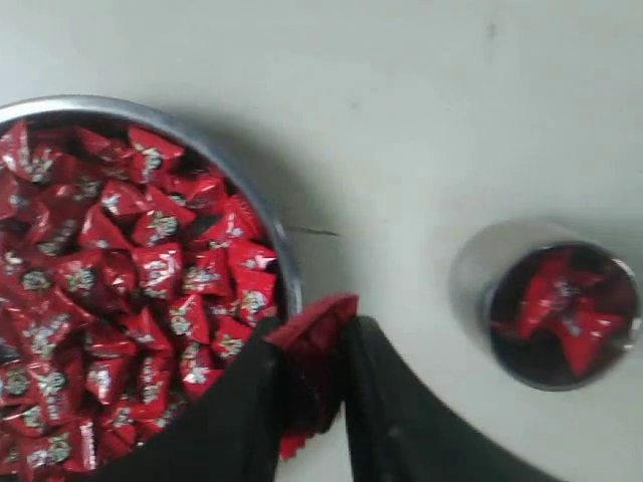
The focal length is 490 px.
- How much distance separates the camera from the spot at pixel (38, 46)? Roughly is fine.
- 28 centimeters
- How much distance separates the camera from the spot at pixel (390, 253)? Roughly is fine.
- 29 centimeters
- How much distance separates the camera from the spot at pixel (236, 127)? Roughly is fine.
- 28 centimeters
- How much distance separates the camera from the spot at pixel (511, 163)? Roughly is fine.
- 28 centimeters
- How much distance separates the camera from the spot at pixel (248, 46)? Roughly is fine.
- 28 centimeters
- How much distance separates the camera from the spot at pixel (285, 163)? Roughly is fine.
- 28 centimeters
